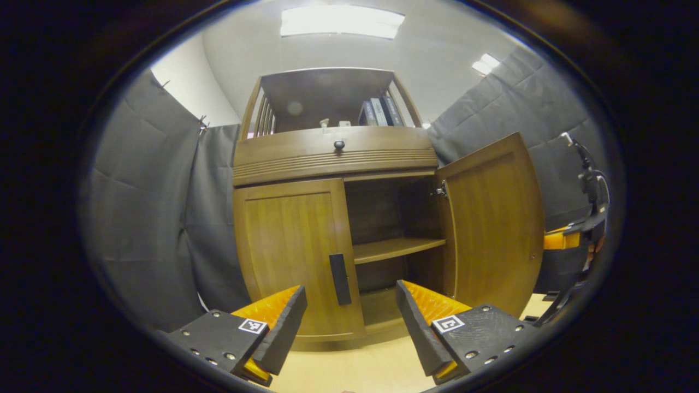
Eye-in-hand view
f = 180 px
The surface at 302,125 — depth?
38.3 in
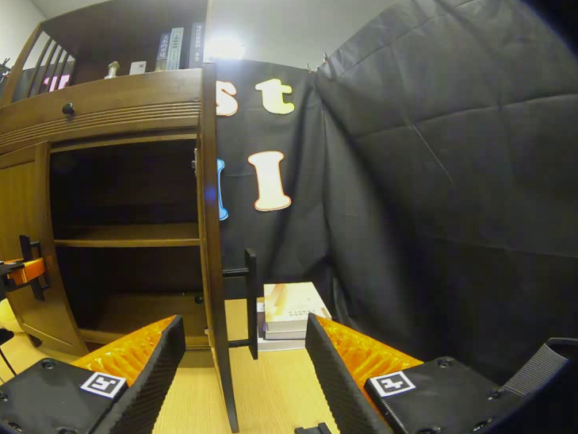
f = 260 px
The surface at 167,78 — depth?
15.4 in
